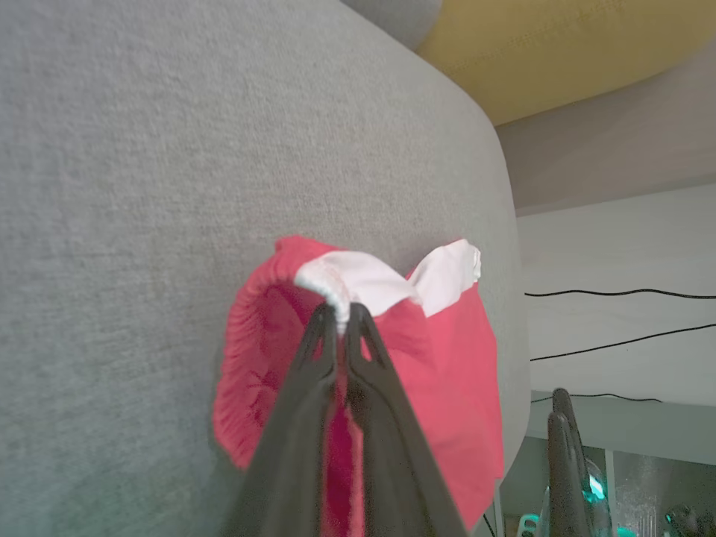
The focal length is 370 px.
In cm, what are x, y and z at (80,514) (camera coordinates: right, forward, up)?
(-8.8, 10.4, -7.8)

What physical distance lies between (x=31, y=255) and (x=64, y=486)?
7.3cm

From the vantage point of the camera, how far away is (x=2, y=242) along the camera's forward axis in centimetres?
10.1

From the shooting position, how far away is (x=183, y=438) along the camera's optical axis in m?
0.133

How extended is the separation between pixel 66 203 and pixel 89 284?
27 mm

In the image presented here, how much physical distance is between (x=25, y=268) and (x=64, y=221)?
1.8 cm

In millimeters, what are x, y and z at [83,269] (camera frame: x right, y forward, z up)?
(-92, 116, 0)

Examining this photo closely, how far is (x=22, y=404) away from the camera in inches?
3.87

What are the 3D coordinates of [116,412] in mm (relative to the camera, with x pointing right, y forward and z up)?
(-83, 117, -49)

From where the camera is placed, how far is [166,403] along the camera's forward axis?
0.427ft

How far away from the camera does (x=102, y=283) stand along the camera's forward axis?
0.120 metres

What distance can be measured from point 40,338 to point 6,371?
0.012 meters

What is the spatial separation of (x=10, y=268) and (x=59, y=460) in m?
0.061

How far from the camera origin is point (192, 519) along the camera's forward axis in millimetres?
131

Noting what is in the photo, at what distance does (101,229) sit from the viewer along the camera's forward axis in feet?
0.385

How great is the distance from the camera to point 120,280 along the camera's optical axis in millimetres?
124

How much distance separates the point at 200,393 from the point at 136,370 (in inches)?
1.06

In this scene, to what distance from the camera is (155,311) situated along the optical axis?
0.131 meters
